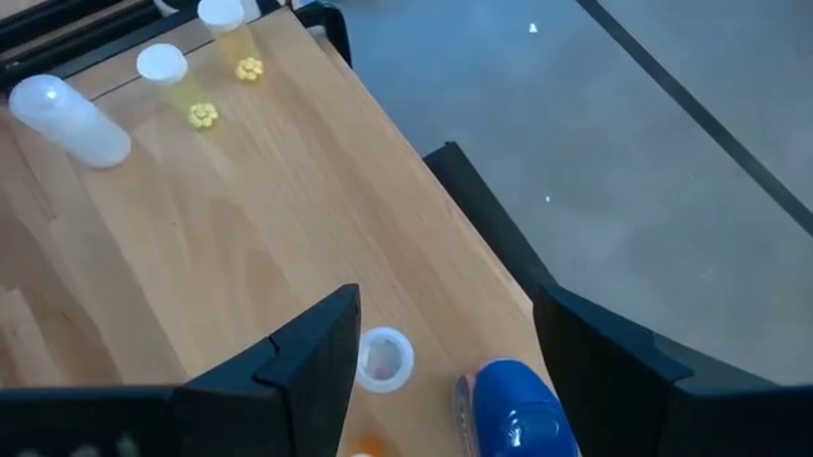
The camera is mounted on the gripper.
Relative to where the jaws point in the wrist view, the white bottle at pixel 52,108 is 3.9 cm up.
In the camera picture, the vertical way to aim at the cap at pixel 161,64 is up.
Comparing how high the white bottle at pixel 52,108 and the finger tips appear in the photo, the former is higher.
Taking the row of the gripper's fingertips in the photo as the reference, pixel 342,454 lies below it.
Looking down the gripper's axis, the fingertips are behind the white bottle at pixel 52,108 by 14.7 cm.
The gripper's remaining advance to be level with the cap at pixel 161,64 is 16.4 cm.
